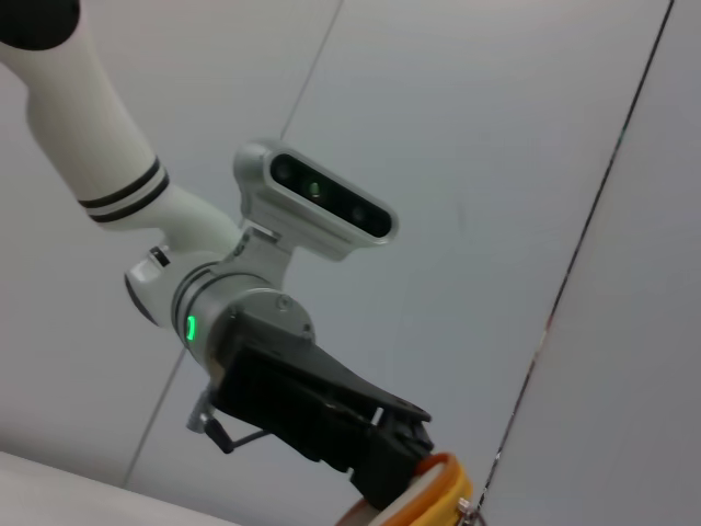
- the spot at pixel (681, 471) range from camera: 71.9 centimetres
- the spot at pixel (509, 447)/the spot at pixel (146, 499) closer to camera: the spot at pixel (146, 499)
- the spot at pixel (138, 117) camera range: 74.5 centimetres
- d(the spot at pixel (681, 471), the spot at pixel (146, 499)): 58.4 centimetres
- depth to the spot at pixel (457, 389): 92.1 centimetres
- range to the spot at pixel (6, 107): 69.5 centimetres
